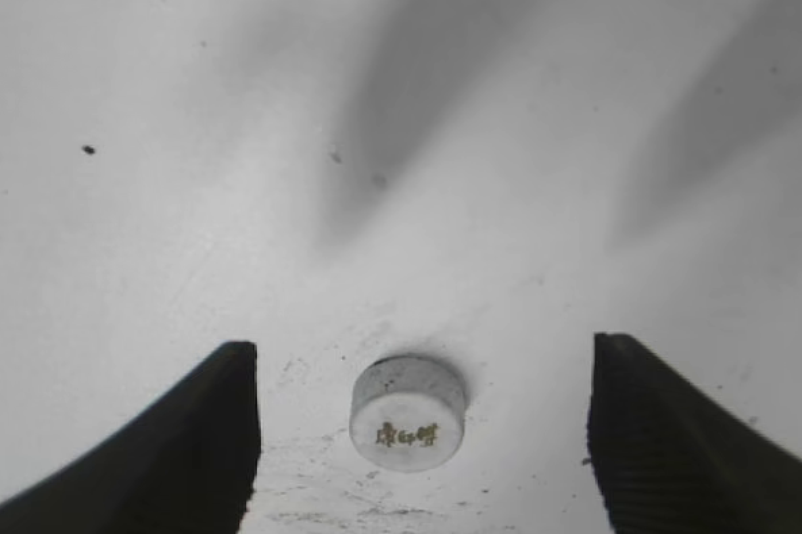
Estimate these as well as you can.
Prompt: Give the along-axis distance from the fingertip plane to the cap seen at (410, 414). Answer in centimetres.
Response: 3 centimetres

